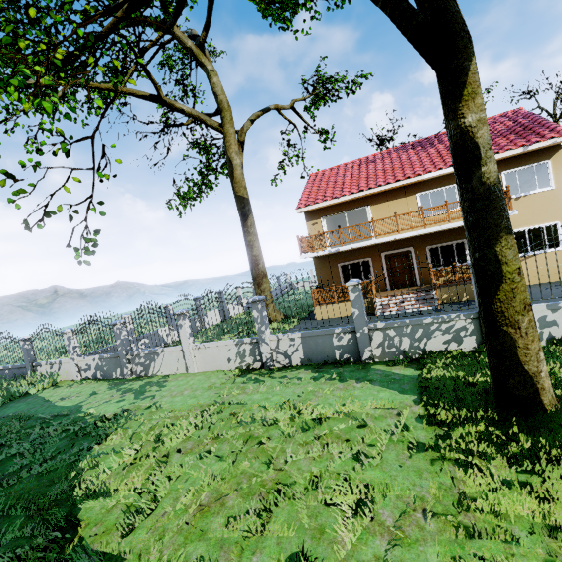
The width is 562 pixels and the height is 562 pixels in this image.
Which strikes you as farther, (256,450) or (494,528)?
(256,450)

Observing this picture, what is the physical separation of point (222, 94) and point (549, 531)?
2153cm

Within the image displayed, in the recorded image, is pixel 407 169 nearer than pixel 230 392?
No

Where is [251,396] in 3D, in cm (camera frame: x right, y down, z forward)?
(-76, 298, 812)

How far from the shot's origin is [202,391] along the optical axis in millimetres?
9208

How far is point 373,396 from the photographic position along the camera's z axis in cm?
675

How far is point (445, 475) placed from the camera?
413 cm

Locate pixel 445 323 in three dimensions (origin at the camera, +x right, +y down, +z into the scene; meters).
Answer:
(4.43, 1.15, 8.62)

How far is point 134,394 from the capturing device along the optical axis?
10.2 meters

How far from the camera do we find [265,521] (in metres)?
3.75

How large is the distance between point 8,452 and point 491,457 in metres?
10.2

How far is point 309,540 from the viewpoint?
3.54 metres

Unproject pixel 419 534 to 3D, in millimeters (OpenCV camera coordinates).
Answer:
(1467, 2696, 3357)

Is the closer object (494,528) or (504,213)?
(494,528)

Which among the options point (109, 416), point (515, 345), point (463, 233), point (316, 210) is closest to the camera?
point (515, 345)

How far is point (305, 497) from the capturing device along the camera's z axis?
420cm

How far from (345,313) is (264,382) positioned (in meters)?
9.89

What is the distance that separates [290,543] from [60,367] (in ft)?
49.9

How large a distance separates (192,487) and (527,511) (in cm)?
414

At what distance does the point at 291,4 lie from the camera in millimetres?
11021

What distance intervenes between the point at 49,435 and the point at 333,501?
26.2ft

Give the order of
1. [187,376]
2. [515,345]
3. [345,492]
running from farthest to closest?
[187,376] → [515,345] → [345,492]

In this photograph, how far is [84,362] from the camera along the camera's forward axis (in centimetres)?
1396
